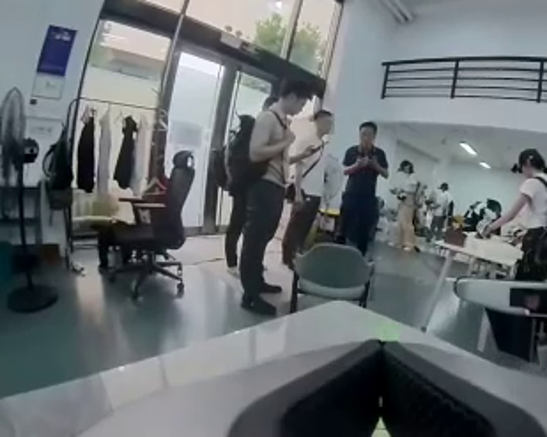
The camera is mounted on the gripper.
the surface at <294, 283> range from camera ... 5.5 feet
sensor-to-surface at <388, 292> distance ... 9.1 feet
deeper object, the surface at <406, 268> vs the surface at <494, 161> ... the surface at <494, 161>
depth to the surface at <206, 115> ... 12.1 feet
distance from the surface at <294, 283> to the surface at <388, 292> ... 5.4 feet
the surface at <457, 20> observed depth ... 12.0 feet
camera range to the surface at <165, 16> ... 9.7 feet
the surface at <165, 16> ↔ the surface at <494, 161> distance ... 21.5 feet
